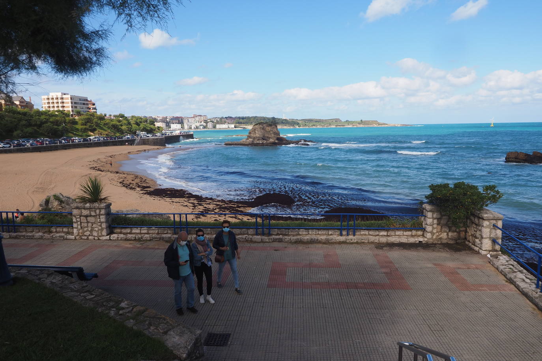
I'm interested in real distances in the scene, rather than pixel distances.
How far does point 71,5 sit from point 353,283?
28.1 feet

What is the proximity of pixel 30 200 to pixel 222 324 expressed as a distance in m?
26.4

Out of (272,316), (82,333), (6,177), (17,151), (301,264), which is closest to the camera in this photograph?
(82,333)

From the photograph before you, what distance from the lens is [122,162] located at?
55500 mm

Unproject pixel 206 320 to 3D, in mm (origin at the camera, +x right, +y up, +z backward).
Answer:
(-1289, -2810, -6812)

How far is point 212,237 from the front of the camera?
1175 cm

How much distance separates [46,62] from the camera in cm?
746

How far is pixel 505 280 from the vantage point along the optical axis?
848 centimetres

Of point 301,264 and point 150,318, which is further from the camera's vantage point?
point 301,264

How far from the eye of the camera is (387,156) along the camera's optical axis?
228 feet

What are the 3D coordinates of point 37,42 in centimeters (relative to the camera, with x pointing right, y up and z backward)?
(-464, 274, -676)

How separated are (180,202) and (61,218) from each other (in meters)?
12.4

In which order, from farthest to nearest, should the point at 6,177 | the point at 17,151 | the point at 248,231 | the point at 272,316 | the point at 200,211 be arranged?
the point at 17,151 > the point at 6,177 > the point at 200,211 > the point at 248,231 > the point at 272,316

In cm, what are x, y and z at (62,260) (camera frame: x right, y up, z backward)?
(-610, -234, -1000)

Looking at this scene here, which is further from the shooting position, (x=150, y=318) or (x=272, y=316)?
(x=272, y=316)

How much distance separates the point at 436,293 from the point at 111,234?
10.3 meters

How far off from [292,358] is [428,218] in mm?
7230

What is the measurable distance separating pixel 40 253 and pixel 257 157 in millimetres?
63008

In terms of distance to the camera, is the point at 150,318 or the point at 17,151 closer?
the point at 150,318

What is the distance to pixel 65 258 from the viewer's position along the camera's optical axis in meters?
10.2

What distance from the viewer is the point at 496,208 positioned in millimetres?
26594

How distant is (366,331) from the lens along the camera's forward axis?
6.40m

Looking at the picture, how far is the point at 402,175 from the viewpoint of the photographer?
43812mm
